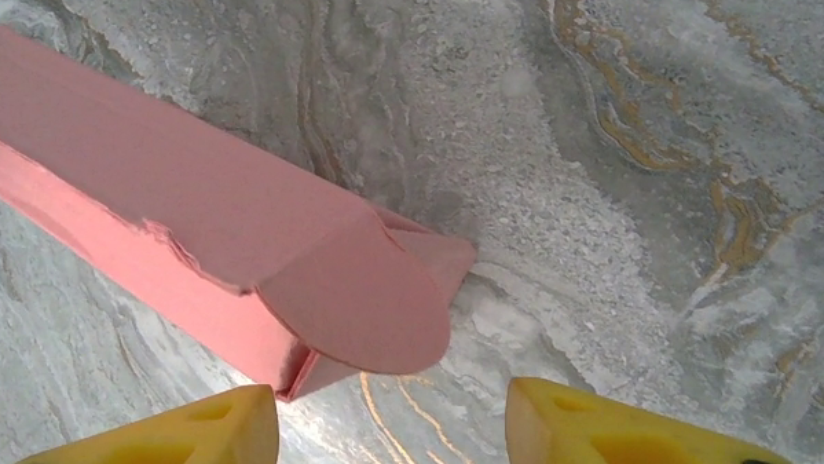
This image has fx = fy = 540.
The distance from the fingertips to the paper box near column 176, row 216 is 5.3 centimeters.
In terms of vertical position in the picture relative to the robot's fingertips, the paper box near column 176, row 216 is further up.
